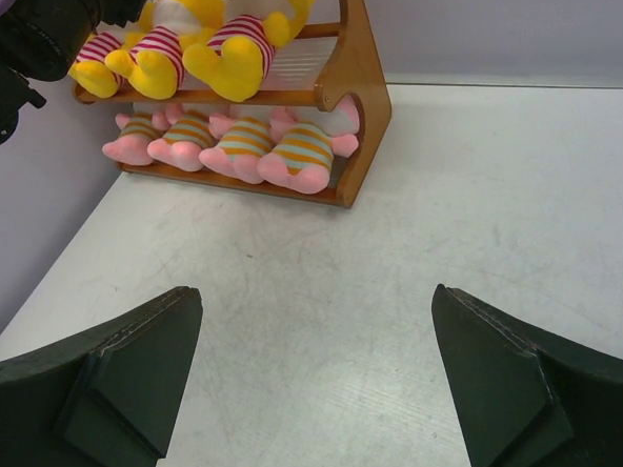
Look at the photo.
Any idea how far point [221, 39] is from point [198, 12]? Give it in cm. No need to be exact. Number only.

11

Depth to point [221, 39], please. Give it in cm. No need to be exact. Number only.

48

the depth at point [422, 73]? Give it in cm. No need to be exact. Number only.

67

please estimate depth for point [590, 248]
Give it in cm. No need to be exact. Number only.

42

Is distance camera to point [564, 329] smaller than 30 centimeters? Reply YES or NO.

NO

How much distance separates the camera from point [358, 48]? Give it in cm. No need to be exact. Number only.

50

